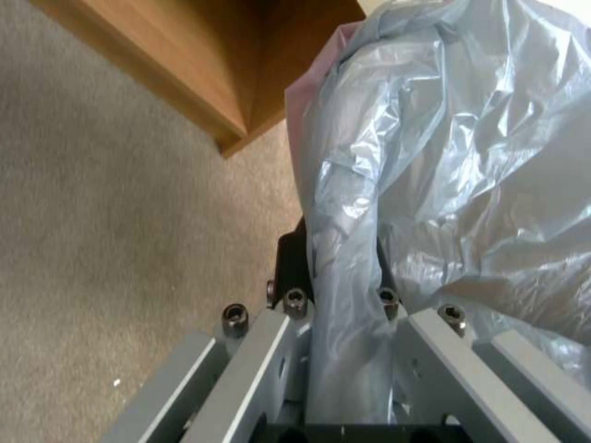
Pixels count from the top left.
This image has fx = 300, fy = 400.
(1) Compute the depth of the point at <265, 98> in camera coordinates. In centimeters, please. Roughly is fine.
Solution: 42 centimeters.
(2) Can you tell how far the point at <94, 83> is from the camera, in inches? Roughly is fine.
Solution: 14 inches.
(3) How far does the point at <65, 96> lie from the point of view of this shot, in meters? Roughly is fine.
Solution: 0.33 meters.
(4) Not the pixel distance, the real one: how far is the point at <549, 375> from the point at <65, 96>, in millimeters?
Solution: 428 millimeters.
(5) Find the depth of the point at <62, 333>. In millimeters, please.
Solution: 298 millimeters.
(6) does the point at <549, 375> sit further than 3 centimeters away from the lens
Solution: Yes.
